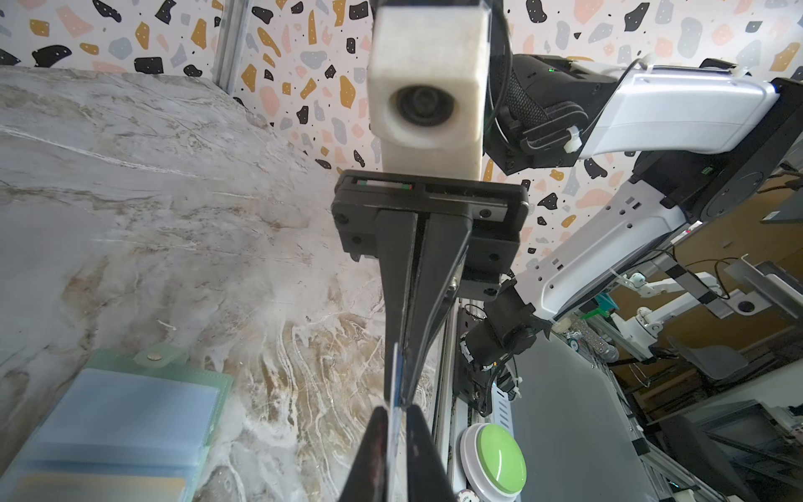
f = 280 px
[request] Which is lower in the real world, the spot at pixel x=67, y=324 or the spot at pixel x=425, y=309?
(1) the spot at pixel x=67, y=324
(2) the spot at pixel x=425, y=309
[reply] (1) the spot at pixel x=67, y=324
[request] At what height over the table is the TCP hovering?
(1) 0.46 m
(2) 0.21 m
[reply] (2) 0.21 m
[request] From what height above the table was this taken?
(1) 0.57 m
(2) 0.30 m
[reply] (2) 0.30 m
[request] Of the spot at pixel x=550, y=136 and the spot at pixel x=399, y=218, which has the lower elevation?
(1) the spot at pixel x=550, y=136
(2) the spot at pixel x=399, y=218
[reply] (2) the spot at pixel x=399, y=218
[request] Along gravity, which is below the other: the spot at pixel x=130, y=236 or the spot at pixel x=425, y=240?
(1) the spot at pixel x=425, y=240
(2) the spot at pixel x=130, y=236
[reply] (2) the spot at pixel x=130, y=236
